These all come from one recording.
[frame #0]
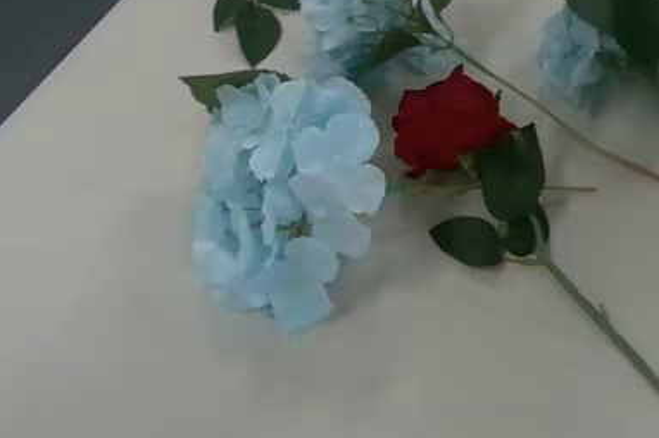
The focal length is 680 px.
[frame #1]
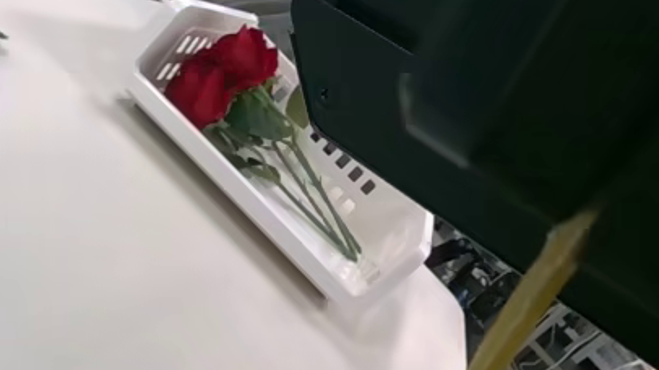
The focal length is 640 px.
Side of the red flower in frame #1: left.
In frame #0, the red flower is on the right.
